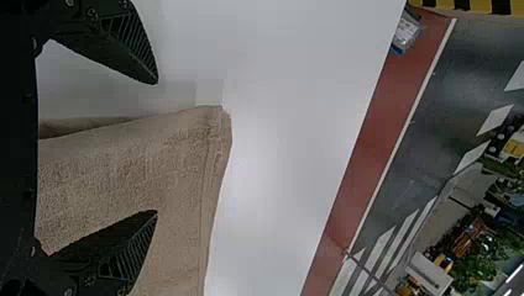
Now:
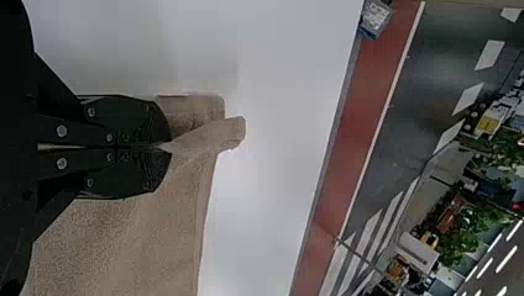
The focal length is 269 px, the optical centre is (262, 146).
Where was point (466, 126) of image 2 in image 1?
[491, 148]
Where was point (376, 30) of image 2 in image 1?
[403, 45]
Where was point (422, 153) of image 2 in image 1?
[441, 172]
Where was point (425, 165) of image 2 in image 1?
[444, 185]
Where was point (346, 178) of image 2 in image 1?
[361, 191]
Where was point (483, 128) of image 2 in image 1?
[510, 152]
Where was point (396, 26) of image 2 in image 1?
[424, 42]
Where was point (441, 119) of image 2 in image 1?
[466, 139]
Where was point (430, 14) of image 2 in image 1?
[461, 32]
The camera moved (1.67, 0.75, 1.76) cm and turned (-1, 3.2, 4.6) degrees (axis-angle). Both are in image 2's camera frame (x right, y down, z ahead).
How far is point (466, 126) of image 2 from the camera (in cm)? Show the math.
In image 1: (491, 148)
Lens distortion: small
With the camera's turn undone = (491, 148) rotated by (1, -3.2, -4.6) degrees = (466, 126)
Parallax in x = 466 - 466 = 0 px, too small to triangulate
Depth ≈ 716.8 cm
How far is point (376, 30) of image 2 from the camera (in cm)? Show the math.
In image 1: (403, 45)
Lens distortion: small
With the camera's turn undone = (403, 45) rotated by (1, -3.2, -4.6) degrees = (377, 32)
Parallax in y = 32 - 30 = 2 px, too small to triangulate
Depth ≈ 175.1 cm
